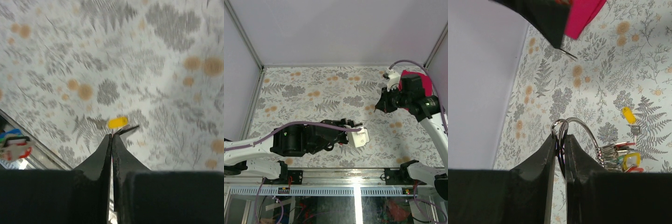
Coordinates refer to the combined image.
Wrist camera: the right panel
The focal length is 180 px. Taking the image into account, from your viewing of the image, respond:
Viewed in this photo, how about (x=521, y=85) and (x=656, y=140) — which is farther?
(x=521, y=85)

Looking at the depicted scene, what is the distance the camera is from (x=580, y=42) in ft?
1.994

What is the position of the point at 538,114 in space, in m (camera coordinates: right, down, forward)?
(-0.081, 0.008, 0.682)

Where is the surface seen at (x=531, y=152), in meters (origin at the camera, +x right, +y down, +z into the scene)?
(-0.106, 0.150, 0.674)

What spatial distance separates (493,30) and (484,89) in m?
0.243

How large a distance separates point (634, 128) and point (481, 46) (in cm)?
63.9

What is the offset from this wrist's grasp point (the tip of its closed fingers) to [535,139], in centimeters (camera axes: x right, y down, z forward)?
(-9.1, 8.0, 52.3)

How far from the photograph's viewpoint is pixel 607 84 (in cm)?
51.6

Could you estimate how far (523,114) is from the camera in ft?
2.420

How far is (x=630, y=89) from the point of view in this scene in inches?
18.53

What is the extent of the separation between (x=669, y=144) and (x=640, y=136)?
0.213ft

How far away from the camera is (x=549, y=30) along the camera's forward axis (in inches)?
9.95

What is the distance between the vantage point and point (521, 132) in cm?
72.9

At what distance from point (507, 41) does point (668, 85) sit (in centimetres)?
66.2

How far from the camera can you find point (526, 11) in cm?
22.7

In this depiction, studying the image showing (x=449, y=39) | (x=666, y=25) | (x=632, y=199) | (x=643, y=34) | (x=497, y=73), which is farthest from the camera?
(x=497, y=73)

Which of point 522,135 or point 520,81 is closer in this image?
point 522,135

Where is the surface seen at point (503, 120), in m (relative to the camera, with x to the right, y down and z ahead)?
(-0.254, 0.039, 0.826)

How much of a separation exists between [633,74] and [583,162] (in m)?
0.445

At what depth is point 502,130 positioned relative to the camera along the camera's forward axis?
32.52 inches

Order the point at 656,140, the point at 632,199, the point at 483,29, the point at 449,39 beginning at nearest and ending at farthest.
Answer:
the point at 632,199, the point at 656,140, the point at 449,39, the point at 483,29

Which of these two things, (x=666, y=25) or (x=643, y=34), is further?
(x=643, y=34)

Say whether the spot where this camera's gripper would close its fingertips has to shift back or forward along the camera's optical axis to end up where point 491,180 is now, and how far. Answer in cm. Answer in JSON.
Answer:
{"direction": "back", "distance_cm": 11.7}

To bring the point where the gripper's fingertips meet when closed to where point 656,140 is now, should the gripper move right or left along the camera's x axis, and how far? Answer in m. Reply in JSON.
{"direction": "right", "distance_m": 0.224}

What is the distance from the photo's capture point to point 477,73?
727mm

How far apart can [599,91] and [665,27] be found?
22.6 cm

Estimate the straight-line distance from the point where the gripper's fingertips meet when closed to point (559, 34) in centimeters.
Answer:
17.2
